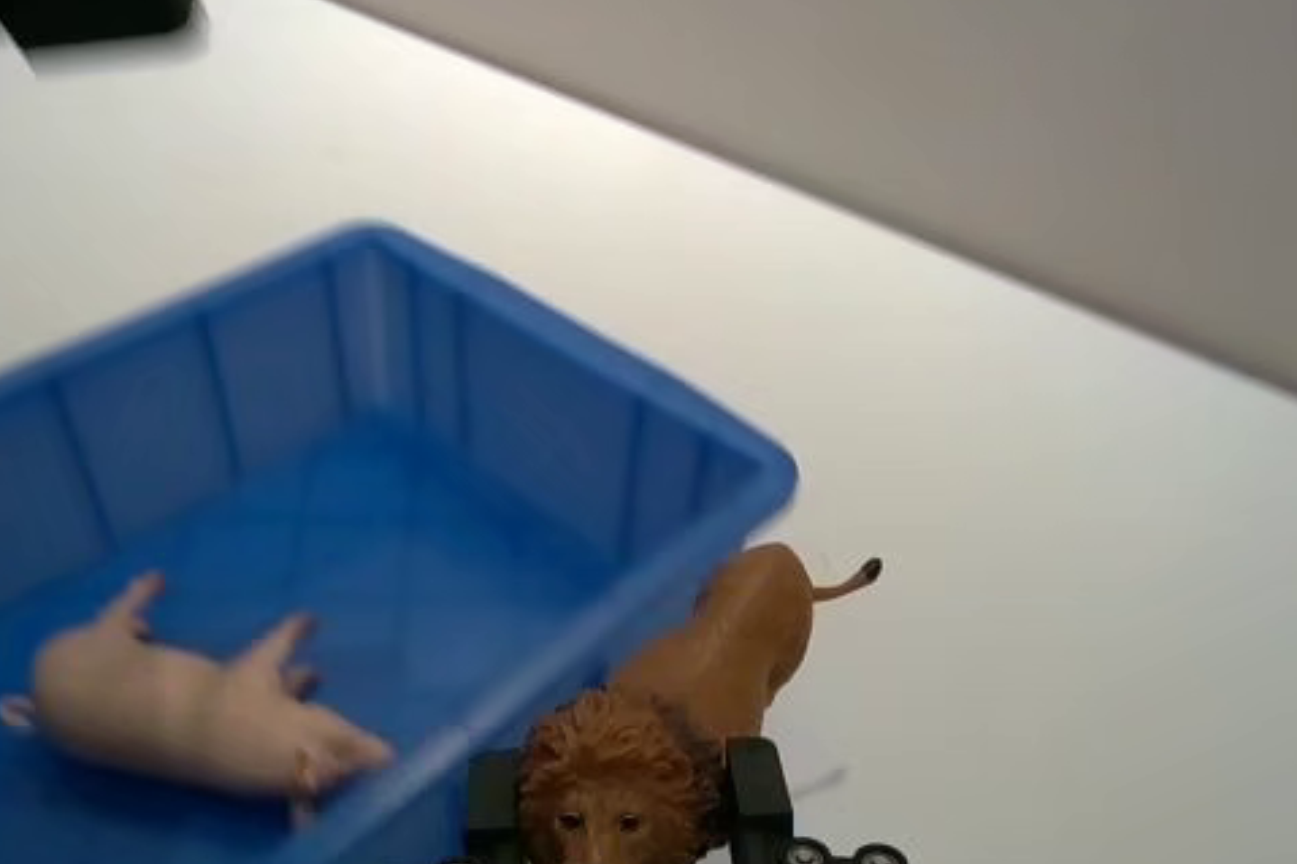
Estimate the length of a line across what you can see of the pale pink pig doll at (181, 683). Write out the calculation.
Actual span ≈ 9.2 cm
Edge pixels: (46, 644), (387, 744)
Apparent span = √((387 − 46)² + (744 − 644)²) = 355 px
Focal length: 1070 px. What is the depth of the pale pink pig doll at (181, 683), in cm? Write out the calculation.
Distance = focal length × actual span ÷ apparent span = 1070 × 9.2 ÷ 355 = 27.7 cm
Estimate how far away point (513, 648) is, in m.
0.32
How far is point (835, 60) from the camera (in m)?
0.50
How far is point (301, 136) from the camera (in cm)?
54.9
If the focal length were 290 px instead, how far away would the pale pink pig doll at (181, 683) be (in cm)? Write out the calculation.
Distance = focal length × actual span ÷ apparent span = 290 × 9.2 ÷ 355 = 7.5 cm
